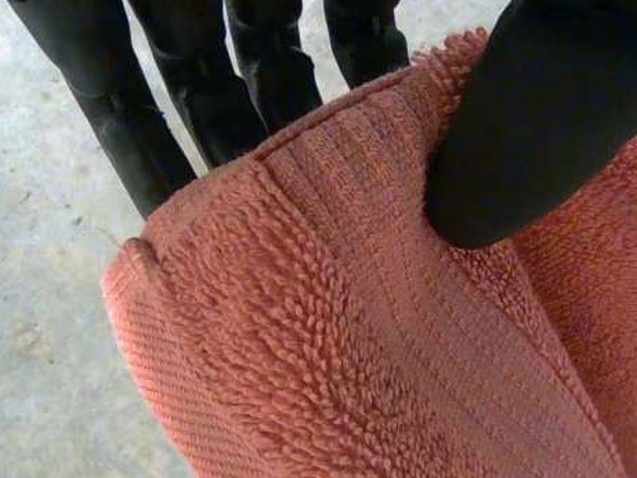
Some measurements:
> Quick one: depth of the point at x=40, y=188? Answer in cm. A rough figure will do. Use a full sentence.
Seen from the camera, the point at x=40, y=188 lies at a depth of 63 cm.
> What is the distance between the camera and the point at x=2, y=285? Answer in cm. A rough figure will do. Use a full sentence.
In camera coordinates, the point at x=2, y=285 has a depth of 60 cm.
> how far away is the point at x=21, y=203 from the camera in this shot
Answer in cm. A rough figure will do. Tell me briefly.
The depth at the point at x=21, y=203 is 62 cm.
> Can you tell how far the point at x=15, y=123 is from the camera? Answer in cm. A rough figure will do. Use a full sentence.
The photo places the point at x=15, y=123 at a depth of 64 cm.
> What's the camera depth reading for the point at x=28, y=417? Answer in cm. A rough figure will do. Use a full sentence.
In this image, the depth of the point at x=28, y=417 is roughly 58 cm.
